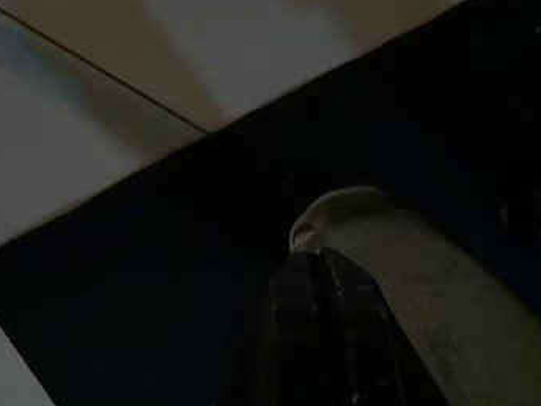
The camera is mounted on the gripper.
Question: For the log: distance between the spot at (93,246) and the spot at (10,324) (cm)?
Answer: 11.5

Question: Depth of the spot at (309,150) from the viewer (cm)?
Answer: 64.4

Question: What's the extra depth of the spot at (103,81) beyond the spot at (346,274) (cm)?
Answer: 52.4

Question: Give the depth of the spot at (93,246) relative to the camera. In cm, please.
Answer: 63.8

